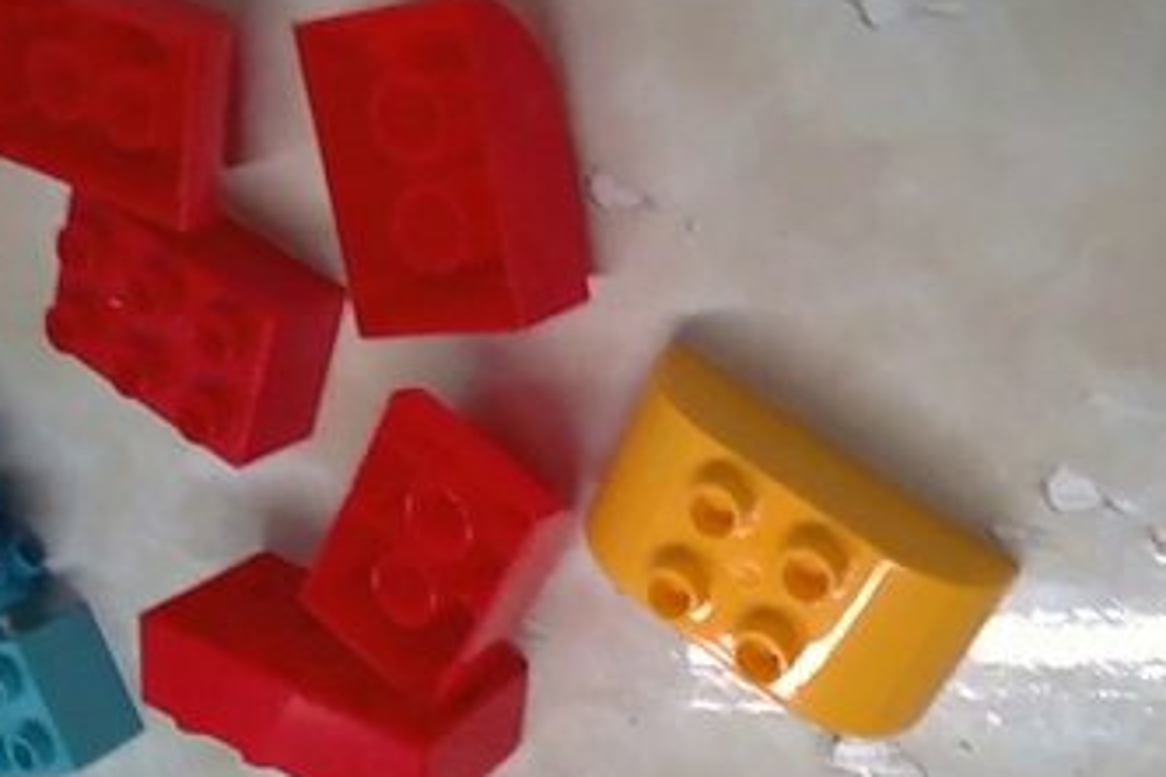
Would moving the curved orange-yellow brick seen at 786,544 left or right bring it to the horizontal centre of the image?
Answer: left
Does the curved orange-yellow brick seen at 786,544 have a width smaller than 25 millimeters? Reply YES or NO.
Answer: NO
